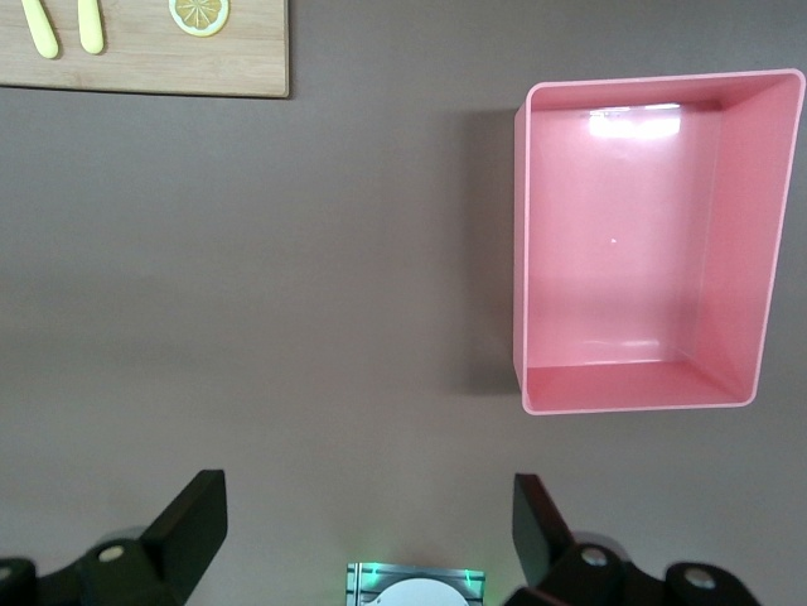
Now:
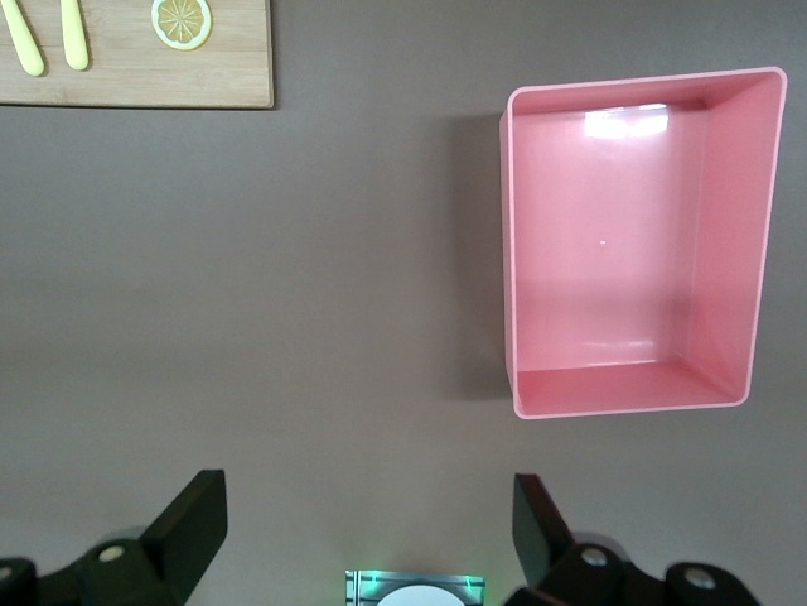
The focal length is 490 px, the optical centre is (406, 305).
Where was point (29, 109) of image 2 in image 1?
[42, 92]
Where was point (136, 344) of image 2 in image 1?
[143, 331]
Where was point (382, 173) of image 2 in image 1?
[396, 166]
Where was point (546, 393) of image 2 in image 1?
[554, 389]
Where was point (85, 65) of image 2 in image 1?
[100, 48]
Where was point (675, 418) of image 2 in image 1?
[679, 418]
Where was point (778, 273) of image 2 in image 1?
[787, 276]
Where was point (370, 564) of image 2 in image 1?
[371, 557]
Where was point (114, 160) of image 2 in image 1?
[126, 146]
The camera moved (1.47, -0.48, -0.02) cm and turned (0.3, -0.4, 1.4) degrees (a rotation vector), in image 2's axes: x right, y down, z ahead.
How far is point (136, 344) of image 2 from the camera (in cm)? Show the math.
Match in image 1: (143, 331)
Lens distortion: small
Corrected for the turn = (143, 331) rotated by (-0.3, 0.4, -1.4) degrees = (148, 340)
Parallax in x = 148 - 136 = 12 px
Pixels from centre = 148 - 406 = -258 px
Depth = (focal length * move right - pixels from centre * move ahead) / parallax = (490 * 1.47 - (-258) * (-0.02)) / 12 = (720.3 - 5.16) / 12 = 715.14 / 12 = 59.6 cm
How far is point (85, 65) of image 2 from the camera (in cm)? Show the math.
Match in image 1: (100, 48)
Lens distortion: small
Corrected for the turn = (100, 48) rotated by (-0.3, 0.4, -1.4) degrees = (99, 60)
Parallax in x = 99 - 85 = 14 px
Pixels from centre = 99 - 406 = -307 px
Depth = (focal length * move right - pixels from centre * move ahead) / parallax = (490 * 1.47 - (-307) * (-0.02)) / 14 = (720.3 - 6.14) / 14 = 714.16 / 14 = 51.0 cm
